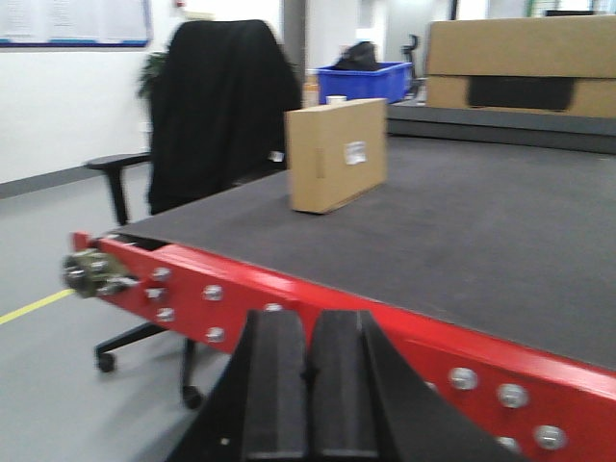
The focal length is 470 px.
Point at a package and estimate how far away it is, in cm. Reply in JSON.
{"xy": [338, 154], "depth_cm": 71.7}
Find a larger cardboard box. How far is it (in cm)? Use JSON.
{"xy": [519, 63], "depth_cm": 128.7}
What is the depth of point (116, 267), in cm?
59.3
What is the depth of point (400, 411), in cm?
7.9
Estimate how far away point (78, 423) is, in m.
1.47
